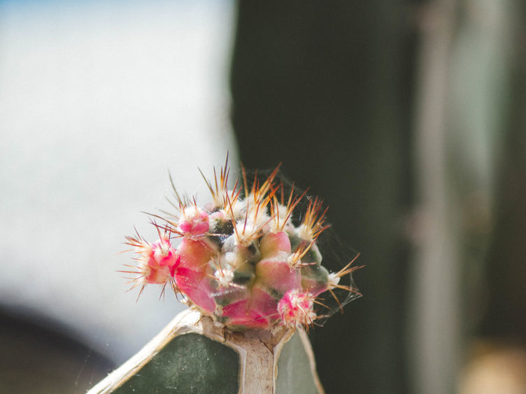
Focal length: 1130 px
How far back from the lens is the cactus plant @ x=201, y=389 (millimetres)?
Approximately 173 millimetres
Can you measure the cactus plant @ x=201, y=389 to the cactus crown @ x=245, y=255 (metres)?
Approximately 0.022 metres
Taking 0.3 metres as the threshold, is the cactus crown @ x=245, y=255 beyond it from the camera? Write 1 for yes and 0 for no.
0
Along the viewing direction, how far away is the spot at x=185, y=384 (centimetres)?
Approximately 17.3 centimetres
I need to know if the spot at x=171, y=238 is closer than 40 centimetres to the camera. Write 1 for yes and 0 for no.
1
